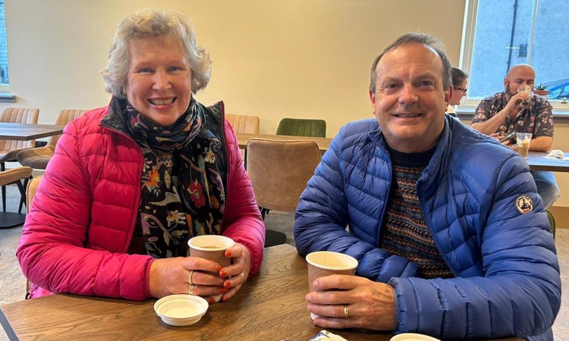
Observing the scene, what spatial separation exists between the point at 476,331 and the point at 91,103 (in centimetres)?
511

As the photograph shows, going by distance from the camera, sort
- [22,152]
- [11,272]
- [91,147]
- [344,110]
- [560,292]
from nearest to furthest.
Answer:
[560,292] < [91,147] < [11,272] < [22,152] < [344,110]

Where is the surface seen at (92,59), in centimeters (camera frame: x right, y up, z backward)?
(-235, 136, -481)

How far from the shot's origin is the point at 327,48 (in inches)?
175

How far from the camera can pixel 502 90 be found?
4461mm

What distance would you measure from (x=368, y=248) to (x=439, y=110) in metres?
0.43

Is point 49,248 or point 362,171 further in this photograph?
point 362,171

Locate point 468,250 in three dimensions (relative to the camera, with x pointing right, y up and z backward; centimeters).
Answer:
(47, -20, -100)

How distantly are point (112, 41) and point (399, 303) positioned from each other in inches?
42.8

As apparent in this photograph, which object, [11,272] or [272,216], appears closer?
[11,272]

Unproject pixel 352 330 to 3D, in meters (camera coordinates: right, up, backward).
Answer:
(0.14, -0.33, -0.81)

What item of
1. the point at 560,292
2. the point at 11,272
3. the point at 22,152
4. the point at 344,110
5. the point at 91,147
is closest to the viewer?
the point at 560,292

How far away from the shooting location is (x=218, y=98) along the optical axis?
4746 millimetres

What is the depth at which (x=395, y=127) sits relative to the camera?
112cm

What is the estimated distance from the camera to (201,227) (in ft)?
4.10

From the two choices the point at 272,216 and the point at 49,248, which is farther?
the point at 272,216

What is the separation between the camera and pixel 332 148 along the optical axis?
133cm

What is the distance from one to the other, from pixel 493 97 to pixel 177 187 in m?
3.25

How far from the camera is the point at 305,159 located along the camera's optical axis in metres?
2.64

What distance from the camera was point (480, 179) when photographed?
977mm

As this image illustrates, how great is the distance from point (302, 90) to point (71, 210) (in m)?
3.75

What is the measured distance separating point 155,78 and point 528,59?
4515 millimetres

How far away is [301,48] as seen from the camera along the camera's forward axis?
4.48m
